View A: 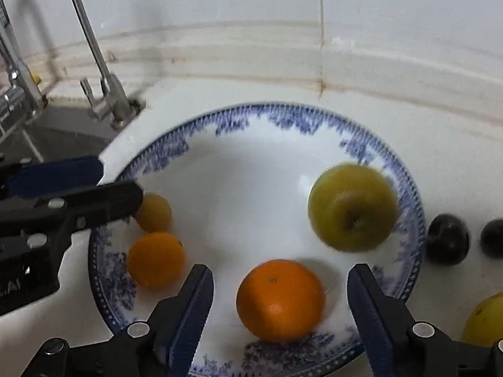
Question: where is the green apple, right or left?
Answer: Right

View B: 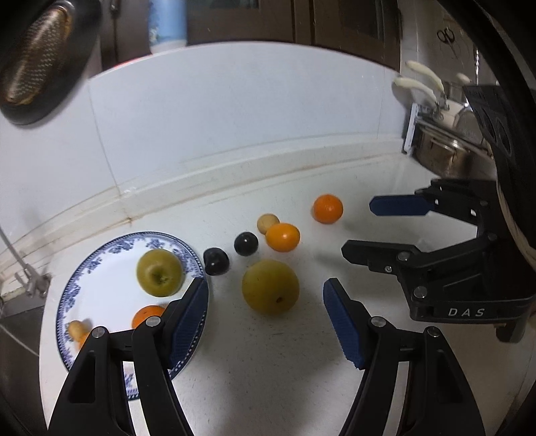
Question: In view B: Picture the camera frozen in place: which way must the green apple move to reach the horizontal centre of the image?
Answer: Right

